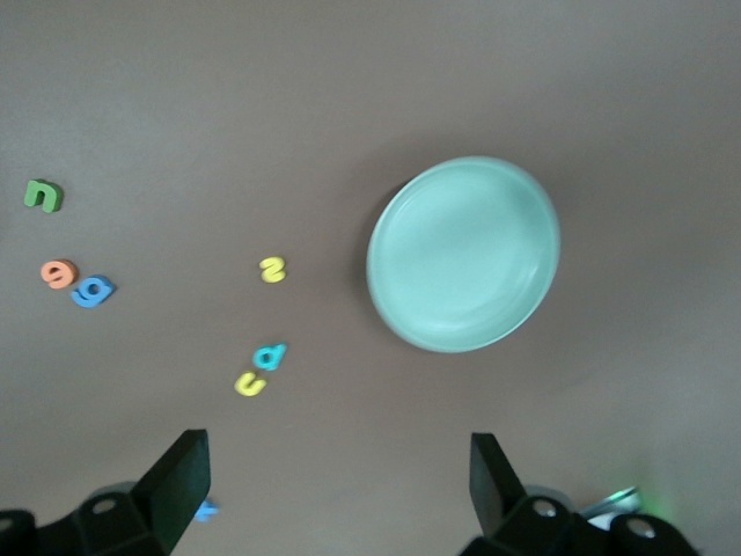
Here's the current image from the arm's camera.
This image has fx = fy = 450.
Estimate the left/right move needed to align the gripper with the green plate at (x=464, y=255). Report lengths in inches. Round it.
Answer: right 4 in
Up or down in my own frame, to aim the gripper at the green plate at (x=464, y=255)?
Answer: up
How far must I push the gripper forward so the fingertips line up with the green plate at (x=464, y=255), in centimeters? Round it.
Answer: 31 cm
